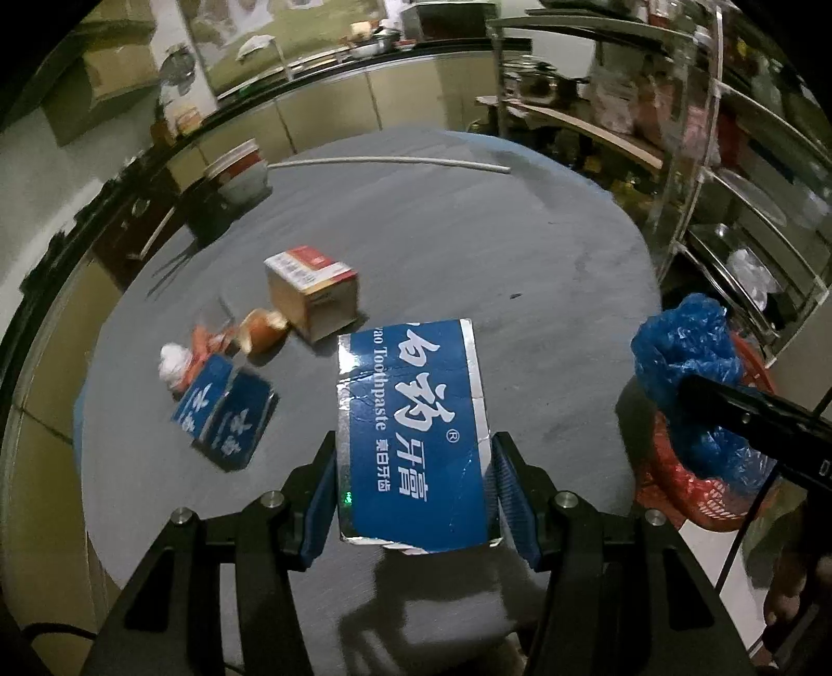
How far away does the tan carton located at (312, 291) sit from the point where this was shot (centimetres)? 21.9 cm
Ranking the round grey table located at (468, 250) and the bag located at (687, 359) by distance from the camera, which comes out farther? The round grey table
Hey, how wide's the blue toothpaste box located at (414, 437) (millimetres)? 52 mm
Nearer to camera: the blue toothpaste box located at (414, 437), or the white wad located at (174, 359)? The blue toothpaste box
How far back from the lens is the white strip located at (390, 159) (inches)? 18.0 in
